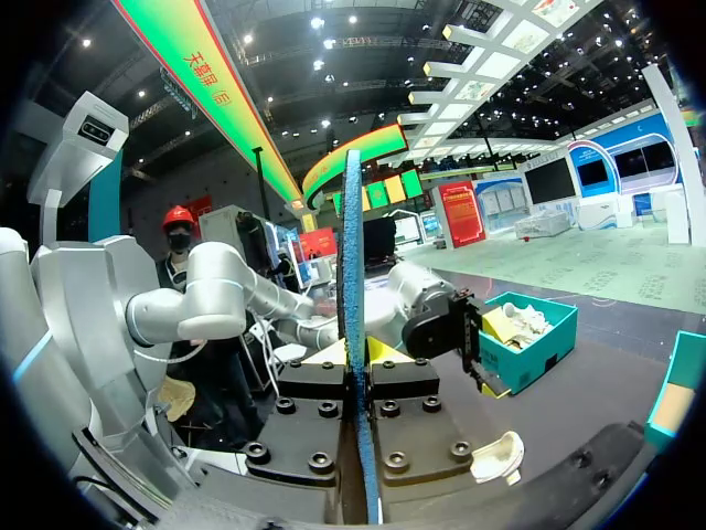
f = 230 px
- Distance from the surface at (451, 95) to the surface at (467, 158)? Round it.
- Best guess: 327 centimetres.
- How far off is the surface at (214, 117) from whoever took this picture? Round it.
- Its depth is about 459 centimetres.
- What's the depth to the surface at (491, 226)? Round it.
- Around 715 centimetres.
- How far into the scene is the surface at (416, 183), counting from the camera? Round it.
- The depth is 818 centimetres.
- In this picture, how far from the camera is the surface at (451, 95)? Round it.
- 586 centimetres.
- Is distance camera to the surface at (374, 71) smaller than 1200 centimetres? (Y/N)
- Y.
